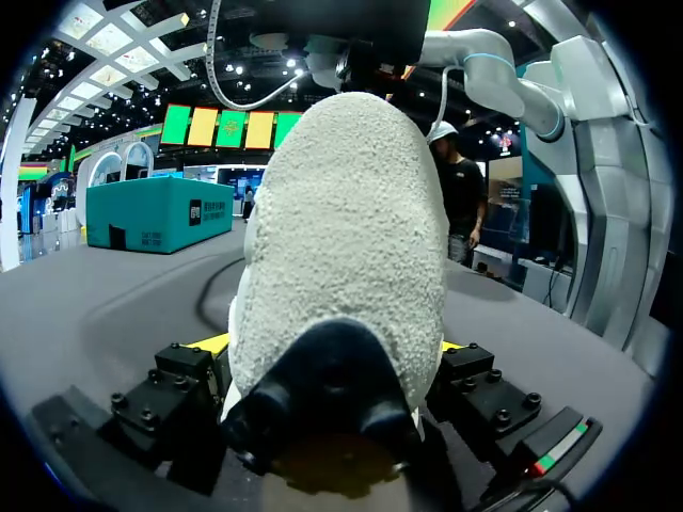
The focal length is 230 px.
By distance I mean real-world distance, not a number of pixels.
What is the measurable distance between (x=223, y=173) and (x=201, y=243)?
559.5cm

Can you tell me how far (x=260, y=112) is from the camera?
15.815ft

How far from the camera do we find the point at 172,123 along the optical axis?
12.732 feet

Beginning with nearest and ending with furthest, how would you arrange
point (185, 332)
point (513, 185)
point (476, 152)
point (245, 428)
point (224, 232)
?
point (245, 428)
point (185, 332)
point (224, 232)
point (513, 185)
point (476, 152)

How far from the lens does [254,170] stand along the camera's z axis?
16.936 feet

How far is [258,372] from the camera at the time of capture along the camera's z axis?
5.1 centimetres

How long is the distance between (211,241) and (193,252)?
0.115 meters

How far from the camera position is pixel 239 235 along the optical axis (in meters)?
0.597

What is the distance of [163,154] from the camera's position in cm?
429.9

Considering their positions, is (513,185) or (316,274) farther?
(513,185)

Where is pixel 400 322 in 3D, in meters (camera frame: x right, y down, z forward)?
(0.017, 0.017, 0.054)

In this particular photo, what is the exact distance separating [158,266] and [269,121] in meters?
6.035

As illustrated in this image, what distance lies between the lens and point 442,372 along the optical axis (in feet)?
0.231

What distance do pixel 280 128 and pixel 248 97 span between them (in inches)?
50.66

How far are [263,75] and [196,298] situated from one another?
6.023m

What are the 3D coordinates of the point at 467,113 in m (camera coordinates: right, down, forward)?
(3.119, -3.317, 3.808)

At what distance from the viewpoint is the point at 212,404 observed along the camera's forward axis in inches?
2.42

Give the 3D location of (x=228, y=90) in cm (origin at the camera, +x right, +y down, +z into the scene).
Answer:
(-267.8, -420.8, 412.5)

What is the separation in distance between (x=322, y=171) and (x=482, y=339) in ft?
0.644

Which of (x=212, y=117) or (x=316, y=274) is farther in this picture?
(x=212, y=117)

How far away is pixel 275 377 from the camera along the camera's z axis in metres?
0.049

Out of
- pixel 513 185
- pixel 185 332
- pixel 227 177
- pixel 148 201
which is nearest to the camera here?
pixel 185 332

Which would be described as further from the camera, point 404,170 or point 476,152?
point 476,152
